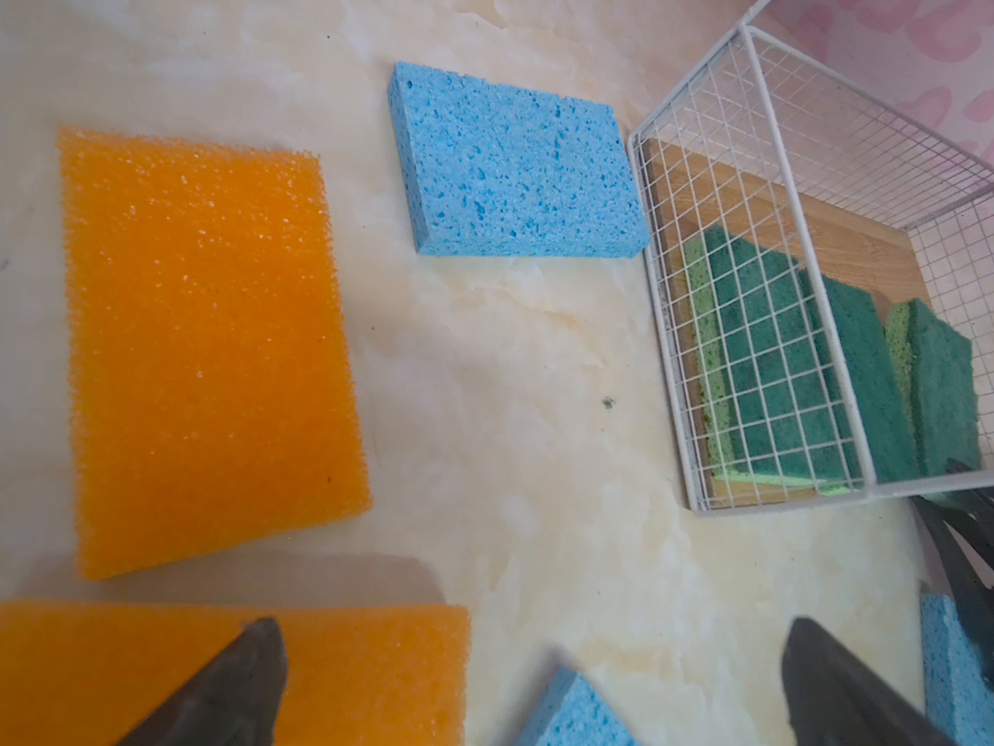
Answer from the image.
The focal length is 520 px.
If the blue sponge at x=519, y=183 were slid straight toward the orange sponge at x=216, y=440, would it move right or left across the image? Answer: left
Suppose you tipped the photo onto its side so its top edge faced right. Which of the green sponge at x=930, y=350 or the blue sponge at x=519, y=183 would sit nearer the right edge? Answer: the blue sponge
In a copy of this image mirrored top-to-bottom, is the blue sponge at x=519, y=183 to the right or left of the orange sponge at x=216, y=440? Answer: right
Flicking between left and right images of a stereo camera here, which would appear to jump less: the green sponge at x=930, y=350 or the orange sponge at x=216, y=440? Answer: the green sponge
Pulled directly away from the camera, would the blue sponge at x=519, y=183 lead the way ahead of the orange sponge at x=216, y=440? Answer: yes
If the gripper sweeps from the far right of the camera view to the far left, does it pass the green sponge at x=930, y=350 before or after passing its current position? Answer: before
